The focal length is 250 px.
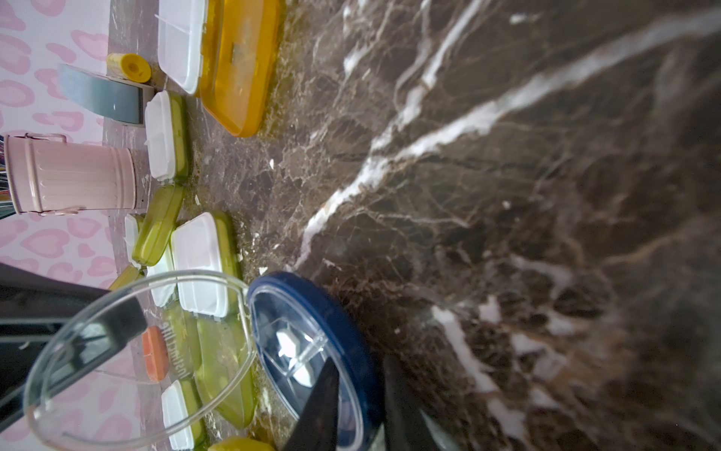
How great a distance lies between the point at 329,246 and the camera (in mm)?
114

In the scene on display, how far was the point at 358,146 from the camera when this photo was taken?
9.9 centimetres

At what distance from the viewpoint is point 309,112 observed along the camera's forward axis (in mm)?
115

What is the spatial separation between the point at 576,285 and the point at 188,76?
0.222m

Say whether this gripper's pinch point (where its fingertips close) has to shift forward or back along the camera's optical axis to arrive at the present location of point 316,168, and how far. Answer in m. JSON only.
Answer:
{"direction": "forward", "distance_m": 0.021}

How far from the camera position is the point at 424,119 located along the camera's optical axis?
0.081 metres

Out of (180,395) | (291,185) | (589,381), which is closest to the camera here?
(589,381)

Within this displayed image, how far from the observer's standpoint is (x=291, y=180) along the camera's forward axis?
0.423 feet

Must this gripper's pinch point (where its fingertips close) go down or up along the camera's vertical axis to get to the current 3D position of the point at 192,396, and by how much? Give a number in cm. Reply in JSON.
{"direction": "down", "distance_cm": 11.7}

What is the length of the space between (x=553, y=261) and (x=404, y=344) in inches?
2.14

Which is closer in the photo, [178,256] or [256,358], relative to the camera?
[256,358]

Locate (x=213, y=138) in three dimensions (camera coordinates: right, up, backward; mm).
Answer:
(-106, 60, -186)

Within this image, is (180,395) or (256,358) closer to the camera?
(256,358)

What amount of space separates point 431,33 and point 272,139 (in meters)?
0.092

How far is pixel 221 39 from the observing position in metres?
0.158

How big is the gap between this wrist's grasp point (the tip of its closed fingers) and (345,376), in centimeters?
1.6

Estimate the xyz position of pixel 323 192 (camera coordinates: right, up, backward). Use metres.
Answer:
(-0.015, 0.014, -0.114)

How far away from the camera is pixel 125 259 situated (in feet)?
1.724

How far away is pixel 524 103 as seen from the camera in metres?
0.064

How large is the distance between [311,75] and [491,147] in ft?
0.275

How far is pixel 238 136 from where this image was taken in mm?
136

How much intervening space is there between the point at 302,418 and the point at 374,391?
0.089 feet

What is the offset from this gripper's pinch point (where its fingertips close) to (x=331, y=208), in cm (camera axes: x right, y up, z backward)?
(-1.2, 5.8, -1.6)

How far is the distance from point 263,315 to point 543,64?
12.8cm

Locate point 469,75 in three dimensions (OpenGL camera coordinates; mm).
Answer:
(32, 40, -71)

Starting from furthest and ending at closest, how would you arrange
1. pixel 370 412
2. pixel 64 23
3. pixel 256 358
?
1. pixel 64 23
2. pixel 256 358
3. pixel 370 412

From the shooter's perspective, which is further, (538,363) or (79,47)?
(79,47)
